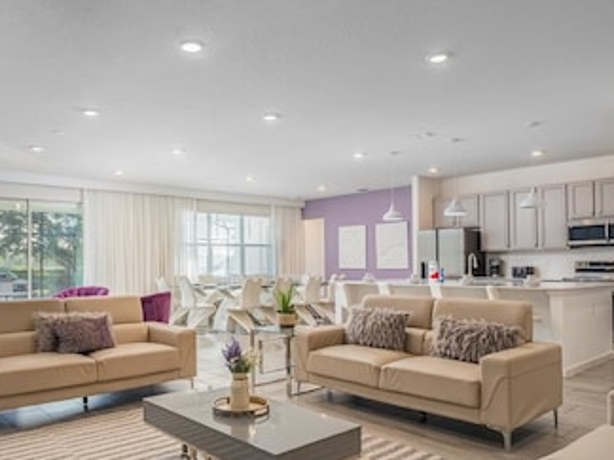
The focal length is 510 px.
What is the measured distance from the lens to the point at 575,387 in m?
4.95

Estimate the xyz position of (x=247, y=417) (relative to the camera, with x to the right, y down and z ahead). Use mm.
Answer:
(-315, 962, 2508)

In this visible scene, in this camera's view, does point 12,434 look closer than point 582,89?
Yes

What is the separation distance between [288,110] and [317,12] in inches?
77.0

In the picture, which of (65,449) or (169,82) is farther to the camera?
(169,82)

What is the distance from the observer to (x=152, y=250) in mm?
9193

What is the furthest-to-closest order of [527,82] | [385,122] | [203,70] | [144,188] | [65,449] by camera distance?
[144,188]
[385,122]
[527,82]
[203,70]
[65,449]

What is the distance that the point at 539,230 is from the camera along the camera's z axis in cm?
848

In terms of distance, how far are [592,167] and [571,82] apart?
407cm

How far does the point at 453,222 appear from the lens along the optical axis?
9.44 metres

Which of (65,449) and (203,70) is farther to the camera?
(203,70)

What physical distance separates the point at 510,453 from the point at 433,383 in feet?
1.93

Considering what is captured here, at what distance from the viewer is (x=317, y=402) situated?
4.17 meters

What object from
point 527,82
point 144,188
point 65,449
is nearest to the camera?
point 65,449

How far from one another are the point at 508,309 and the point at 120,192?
278 inches

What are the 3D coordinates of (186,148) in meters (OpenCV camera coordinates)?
(-1.57, -1.02, 6.39)

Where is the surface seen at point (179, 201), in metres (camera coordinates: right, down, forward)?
(-2.55, -0.54, 9.74)

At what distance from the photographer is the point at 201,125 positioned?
17.7 feet

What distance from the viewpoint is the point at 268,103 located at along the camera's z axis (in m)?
4.76

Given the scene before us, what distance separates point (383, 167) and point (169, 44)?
532 centimetres

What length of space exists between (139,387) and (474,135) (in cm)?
474

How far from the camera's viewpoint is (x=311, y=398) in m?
4.28

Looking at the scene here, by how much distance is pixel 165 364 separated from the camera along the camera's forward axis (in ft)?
13.7
